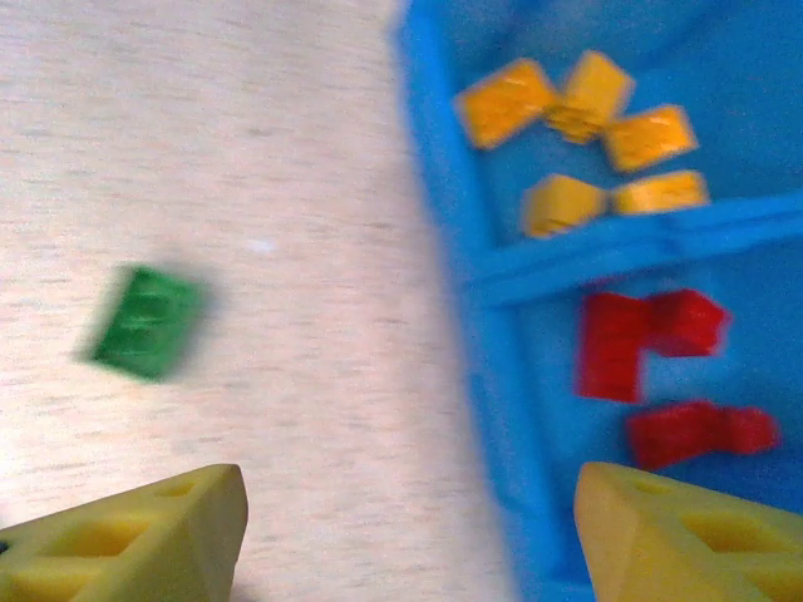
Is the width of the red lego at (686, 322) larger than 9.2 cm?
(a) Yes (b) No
(b)
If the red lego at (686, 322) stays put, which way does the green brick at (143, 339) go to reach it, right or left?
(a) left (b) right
(b)
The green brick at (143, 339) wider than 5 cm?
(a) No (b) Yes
(a)
